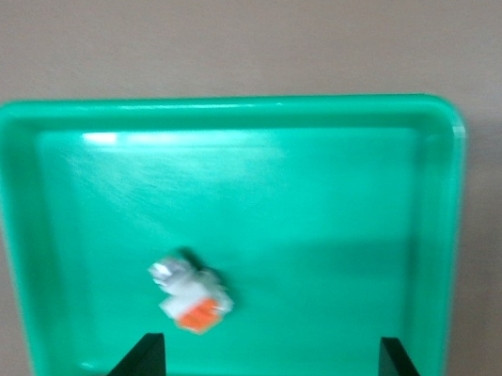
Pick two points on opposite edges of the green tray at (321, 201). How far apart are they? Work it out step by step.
Physical size: about 33.5 cm
Edges: (9, 256), (454, 256)
Size in pixels = 454 - 9 = 445 px
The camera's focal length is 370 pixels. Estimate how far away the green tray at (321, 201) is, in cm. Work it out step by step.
Depth = focal length * physical size / size in pixels = 370 * 33.5 / 445 = 27.9 cm
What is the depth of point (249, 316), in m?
0.309
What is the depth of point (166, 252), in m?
0.299
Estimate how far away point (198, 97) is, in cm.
26.8
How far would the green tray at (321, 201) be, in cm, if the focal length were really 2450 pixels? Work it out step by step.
Depth = focal length * physical size / size in pixels = 2450 * 33.5 / 445 = 184.4 cm
